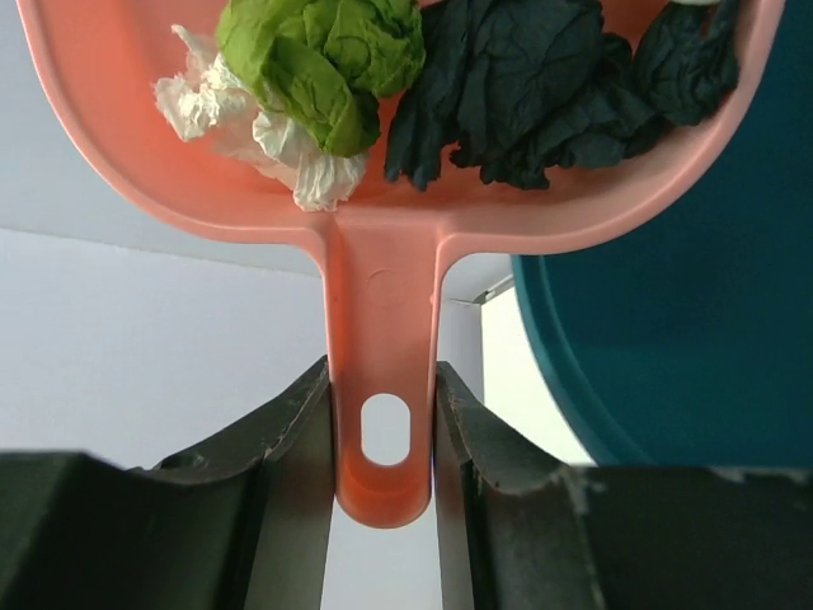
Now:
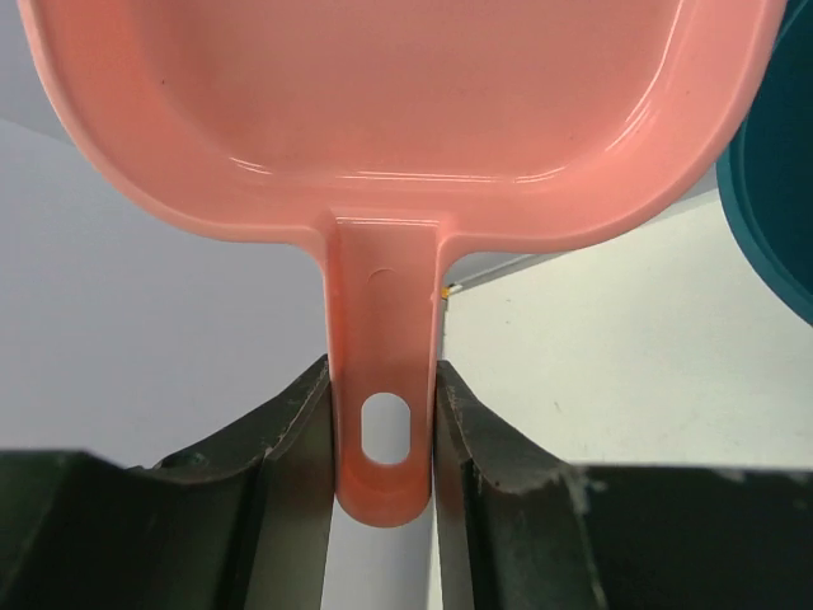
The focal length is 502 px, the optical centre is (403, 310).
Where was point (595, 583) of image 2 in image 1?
on the gripper
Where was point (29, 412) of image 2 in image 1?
hidden
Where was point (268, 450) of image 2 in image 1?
on the gripper
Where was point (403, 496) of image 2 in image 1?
moved
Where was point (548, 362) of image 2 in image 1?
hidden
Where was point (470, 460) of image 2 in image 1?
on the gripper
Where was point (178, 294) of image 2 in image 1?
[208, 354]
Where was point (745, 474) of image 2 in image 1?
on the gripper
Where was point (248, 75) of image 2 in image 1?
out of view
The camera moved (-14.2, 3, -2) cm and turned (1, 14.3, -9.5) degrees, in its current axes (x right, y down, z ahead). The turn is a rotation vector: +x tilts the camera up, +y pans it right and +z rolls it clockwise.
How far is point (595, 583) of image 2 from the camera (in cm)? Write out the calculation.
Match in image 1: it moves with the camera, so can't triangulate
Estimated depth ≈ 3.0 cm
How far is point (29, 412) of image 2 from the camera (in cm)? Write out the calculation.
Match in image 1: hidden, so can't triangulate
Estimated depth ≈ 45.4 cm
